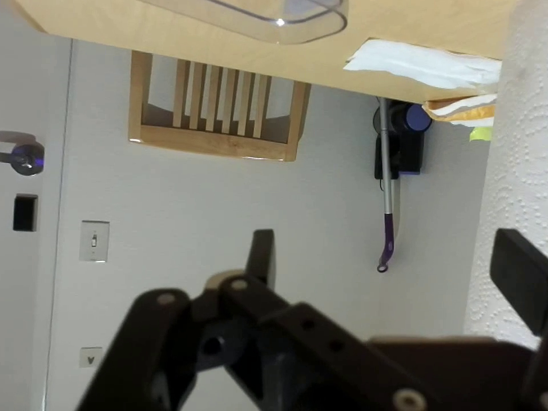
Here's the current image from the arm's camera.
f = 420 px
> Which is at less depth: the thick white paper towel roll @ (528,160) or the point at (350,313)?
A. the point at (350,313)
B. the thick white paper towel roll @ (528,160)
B
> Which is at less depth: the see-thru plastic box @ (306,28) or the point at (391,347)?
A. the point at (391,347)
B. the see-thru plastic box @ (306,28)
A
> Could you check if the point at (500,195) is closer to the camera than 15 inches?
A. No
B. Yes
B
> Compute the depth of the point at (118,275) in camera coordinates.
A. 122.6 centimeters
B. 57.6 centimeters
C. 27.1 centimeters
A
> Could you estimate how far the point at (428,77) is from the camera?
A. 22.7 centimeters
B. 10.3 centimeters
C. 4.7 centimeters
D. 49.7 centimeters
D
